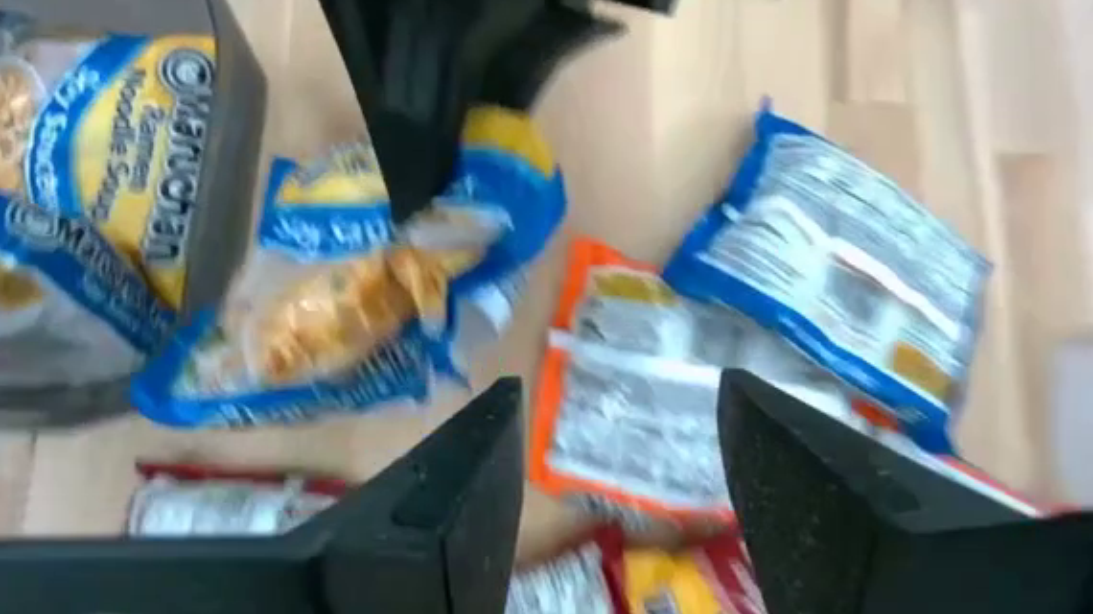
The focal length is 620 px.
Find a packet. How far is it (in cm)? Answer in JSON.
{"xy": [817, 252], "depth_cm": 26.9}
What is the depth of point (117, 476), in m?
0.279
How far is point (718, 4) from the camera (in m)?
0.341
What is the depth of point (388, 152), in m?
0.173
